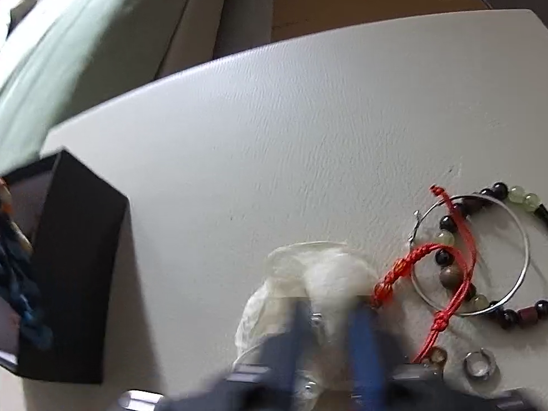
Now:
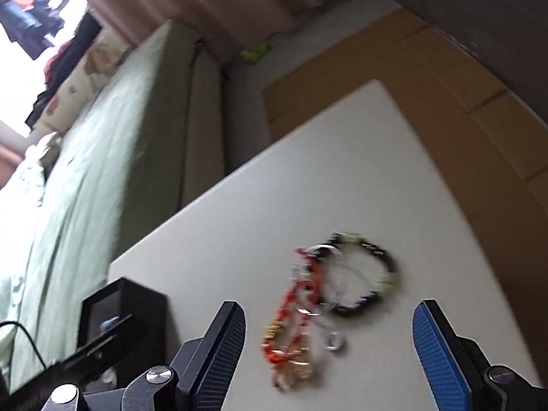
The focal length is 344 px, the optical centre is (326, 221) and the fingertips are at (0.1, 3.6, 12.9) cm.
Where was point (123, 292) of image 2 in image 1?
[60, 175]
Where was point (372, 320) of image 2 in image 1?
[546, 342]
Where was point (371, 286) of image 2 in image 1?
out of view
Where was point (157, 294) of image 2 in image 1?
[113, 191]
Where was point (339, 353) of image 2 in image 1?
[484, 385]
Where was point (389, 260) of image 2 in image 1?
out of view
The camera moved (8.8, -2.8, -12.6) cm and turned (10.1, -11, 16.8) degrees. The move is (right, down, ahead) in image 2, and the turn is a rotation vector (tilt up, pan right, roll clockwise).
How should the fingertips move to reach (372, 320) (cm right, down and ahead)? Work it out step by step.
Same point in image 1: (546, 342)
Lens distortion: too large to triangulate
Depth by eye ~ 20.8 cm
Right of the camera ~ 2.9 cm
Down from the camera ~ 6.2 cm
From the fingertips = (right, down, depth) - fingertips = (2.9, 6.2, 20.8) - (0.1, 3.6, 12.9) = (2.8, 2.6, 7.9) cm
Between the fingers? no
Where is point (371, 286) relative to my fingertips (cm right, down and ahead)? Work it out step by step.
Same point in image 1: out of view, so can't triangulate
Depth by eye ~ 22.0 cm
Right of the camera = (x - centre x) * depth / focal length = (371 - 326) * 22.0 / 344 = 2.9 cm
Down from the camera = (y - centre y) * depth / focal length = (286 - 221) * 22.0 / 344 = 4.2 cm
From the fingertips = (right, down, depth) - fingertips = (2.9, 4.2, 22.0) - (0.1, 3.6, 12.9) = (2.8, 0.6, 9.1) cm
Between the fingers? no
